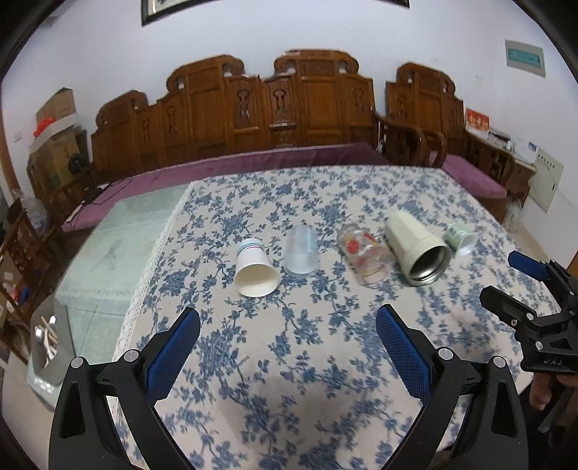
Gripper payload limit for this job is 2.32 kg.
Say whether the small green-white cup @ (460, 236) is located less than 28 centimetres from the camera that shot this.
No
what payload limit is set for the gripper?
The gripper payload limit is 2.32 kg.
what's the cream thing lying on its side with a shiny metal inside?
It's a cup with a steel lining.
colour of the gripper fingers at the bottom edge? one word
Black
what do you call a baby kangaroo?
A baby kangaroo is called a joey.
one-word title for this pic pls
Cups
